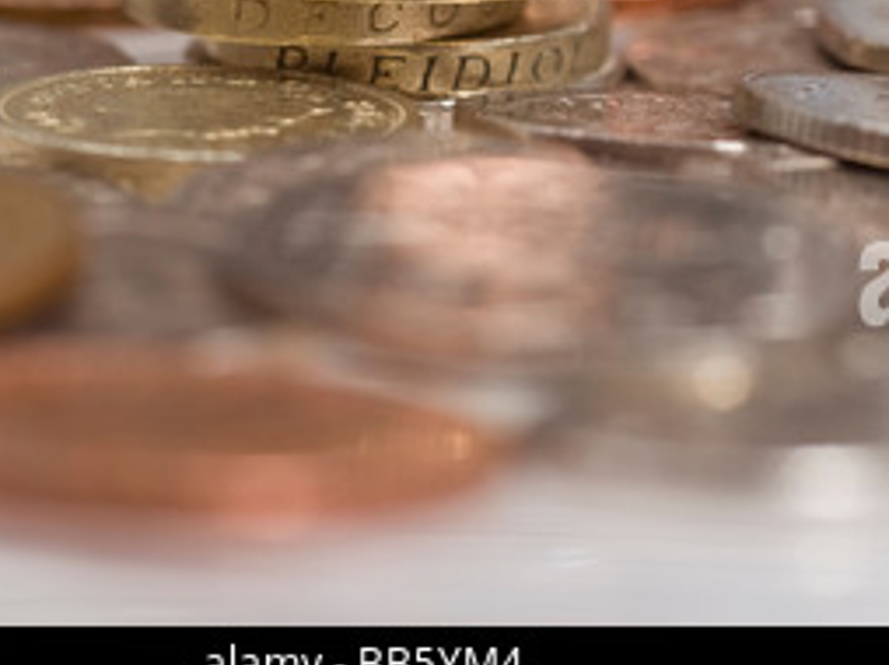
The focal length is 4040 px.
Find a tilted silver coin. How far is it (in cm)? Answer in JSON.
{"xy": [537, 264], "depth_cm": 18.0}
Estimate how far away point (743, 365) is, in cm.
17.3
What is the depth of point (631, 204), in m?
0.188
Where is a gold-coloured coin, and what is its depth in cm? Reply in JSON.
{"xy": [176, 120], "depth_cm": 20.1}
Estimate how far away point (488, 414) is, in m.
0.176
